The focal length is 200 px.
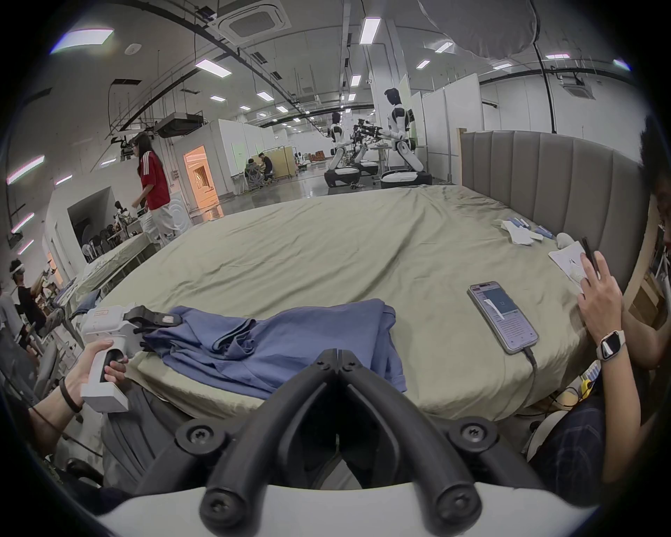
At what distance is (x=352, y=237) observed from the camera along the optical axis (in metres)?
0.563

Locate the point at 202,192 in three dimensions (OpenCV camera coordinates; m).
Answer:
(-5.309, -3.034, 6.440)

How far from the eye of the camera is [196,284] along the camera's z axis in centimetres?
46.9

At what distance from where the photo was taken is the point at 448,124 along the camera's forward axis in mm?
2363

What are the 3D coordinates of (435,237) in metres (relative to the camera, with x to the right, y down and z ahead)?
(0.271, -0.083, 0.488)

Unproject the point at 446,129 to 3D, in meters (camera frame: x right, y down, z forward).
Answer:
(1.888, -2.363, 2.489)

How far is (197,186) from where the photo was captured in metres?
6.307

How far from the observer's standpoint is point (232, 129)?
579.7cm

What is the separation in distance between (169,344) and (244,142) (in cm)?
905.6

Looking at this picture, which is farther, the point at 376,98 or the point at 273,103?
the point at 273,103

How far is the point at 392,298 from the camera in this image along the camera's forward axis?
1.084 feet

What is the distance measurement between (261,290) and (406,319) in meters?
0.296

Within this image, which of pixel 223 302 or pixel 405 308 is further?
pixel 223 302

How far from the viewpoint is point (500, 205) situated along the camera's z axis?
0.644 meters

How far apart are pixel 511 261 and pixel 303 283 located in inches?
19.01

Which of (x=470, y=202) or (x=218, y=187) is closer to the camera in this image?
(x=470, y=202)

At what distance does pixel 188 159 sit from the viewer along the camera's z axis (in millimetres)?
5669

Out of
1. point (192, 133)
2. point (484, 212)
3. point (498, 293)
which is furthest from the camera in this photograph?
point (192, 133)

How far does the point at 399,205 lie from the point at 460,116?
2.808 meters

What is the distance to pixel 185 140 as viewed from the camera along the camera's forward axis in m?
5.114

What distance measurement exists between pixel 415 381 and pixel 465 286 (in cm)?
21.2

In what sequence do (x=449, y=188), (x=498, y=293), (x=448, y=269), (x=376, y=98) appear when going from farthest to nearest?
(x=376, y=98)
(x=449, y=188)
(x=448, y=269)
(x=498, y=293)

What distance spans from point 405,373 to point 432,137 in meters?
4.358
